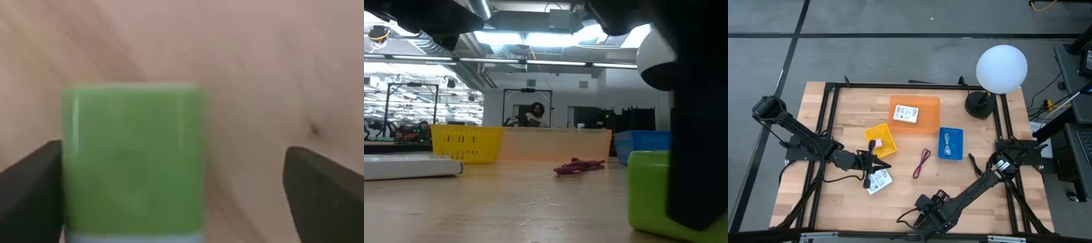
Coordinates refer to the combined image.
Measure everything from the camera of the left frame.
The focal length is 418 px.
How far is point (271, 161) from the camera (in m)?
0.113
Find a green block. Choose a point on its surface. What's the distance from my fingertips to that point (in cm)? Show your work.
Where the fingertips would meet: at (186, 167), depth ≈ 10.9 cm
Green block: at (131, 162), depth ≈ 8.4 cm
Forward = object depth − fingertip depth = 8.4 − 10.9 = -2.5 cm
Right of the fingertips ≈ -1.3 cm
Down from the fingertips ≈ -0.5 cm
Distance = √(forward² + right² + down²) = √((-2.5)² + (-1.3)² + (-0.5)²) = 2.9 cm
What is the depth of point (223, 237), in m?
0.115
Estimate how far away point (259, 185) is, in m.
0.114
